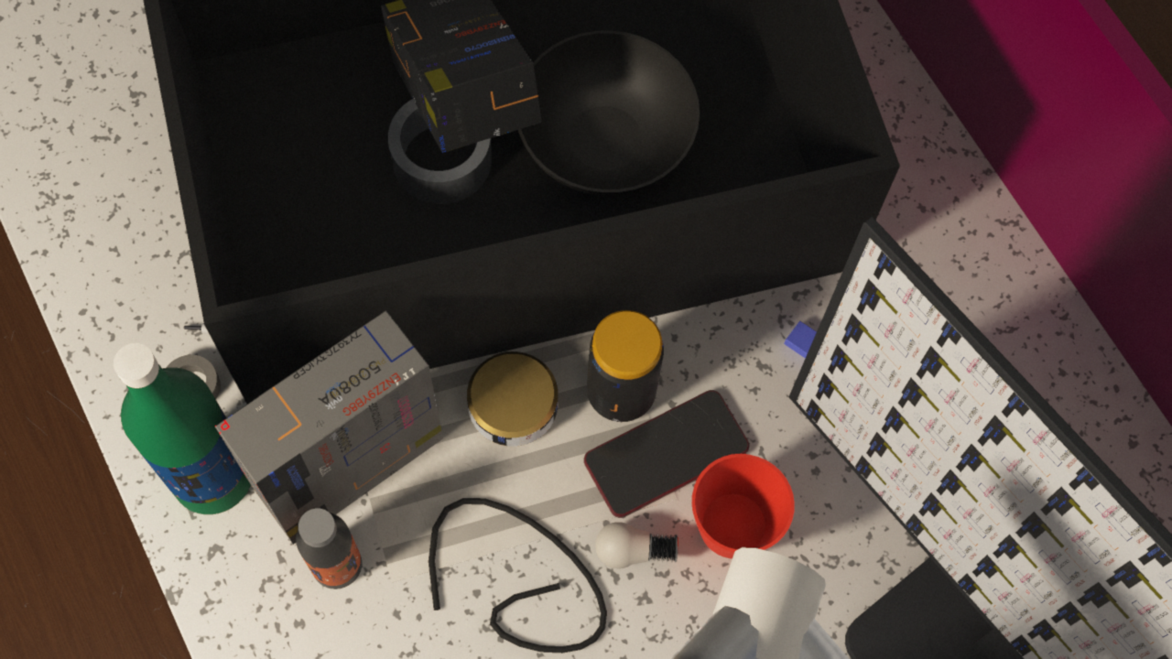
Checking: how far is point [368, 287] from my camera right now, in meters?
1.31 metres
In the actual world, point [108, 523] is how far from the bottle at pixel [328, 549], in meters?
0.84 metres
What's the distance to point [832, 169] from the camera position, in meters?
1.36 metres
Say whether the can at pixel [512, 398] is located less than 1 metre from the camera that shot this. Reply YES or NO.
NO
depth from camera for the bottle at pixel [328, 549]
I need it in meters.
1.34 metres
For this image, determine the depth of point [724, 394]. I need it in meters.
1.52 metres
